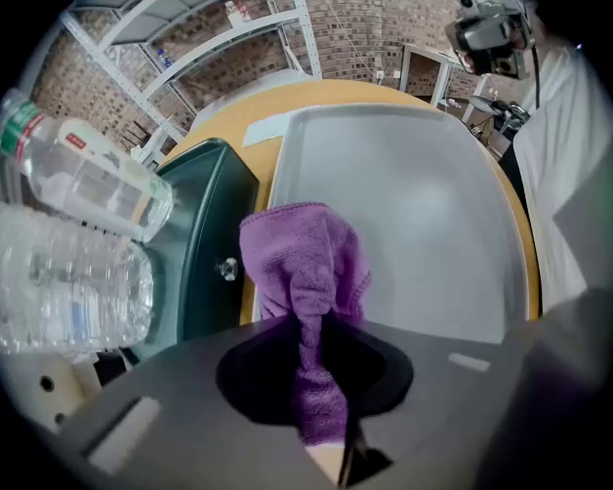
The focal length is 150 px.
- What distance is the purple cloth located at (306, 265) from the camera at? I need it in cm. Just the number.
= 9.6
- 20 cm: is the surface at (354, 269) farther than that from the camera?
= No
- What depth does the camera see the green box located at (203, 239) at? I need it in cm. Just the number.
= 10.2
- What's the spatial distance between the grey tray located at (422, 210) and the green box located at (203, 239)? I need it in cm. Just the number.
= 19.8
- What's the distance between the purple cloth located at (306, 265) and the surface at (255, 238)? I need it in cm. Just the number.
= 4.0
